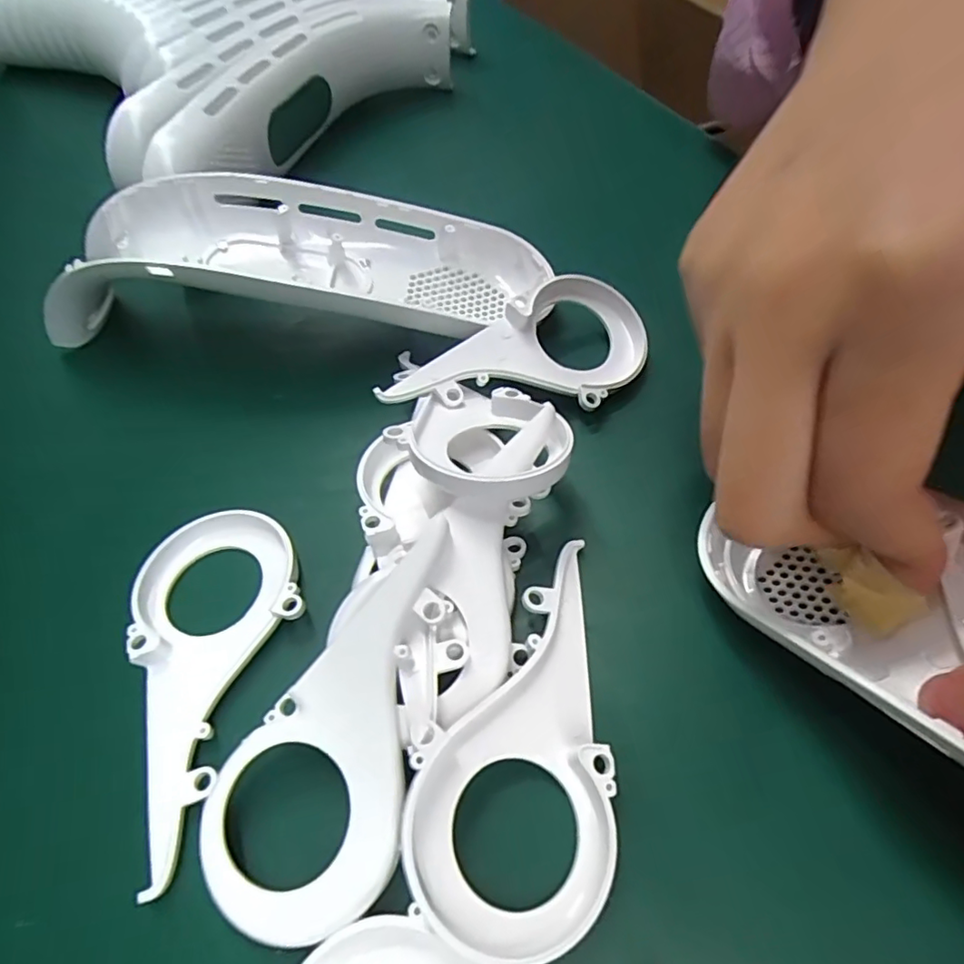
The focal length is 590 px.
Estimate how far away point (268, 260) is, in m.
0.199
